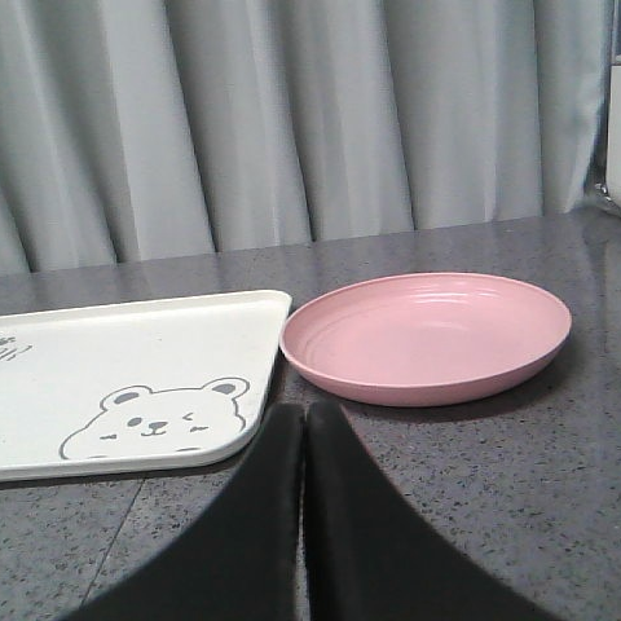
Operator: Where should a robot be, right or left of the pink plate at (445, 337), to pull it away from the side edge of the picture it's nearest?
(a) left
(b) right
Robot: a
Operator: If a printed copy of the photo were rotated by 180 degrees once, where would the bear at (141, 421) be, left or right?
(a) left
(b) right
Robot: b
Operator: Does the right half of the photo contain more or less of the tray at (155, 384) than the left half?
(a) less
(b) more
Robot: a
